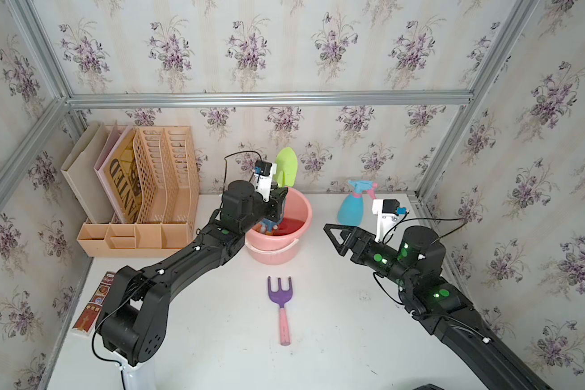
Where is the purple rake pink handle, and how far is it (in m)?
(281, 295), 0.954 m
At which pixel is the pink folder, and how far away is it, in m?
(116, 137), 0.950 m
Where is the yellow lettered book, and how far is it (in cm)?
(118, 172), 94.9 cm
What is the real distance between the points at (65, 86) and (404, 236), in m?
0.964
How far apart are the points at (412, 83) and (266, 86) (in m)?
0.430
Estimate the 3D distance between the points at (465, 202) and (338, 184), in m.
0.420
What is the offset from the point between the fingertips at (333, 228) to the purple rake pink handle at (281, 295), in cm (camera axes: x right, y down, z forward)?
-9.8, 19.9, 22.0
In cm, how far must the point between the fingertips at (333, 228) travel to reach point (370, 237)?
11.2
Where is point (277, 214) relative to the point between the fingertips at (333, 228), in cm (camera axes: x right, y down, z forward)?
-12.2, -3.3, 3.8
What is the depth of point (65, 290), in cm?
98.8
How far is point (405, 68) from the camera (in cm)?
93.5
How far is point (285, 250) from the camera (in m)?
0.890
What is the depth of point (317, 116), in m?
1.049
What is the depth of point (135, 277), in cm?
51.1
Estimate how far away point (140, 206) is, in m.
1.072
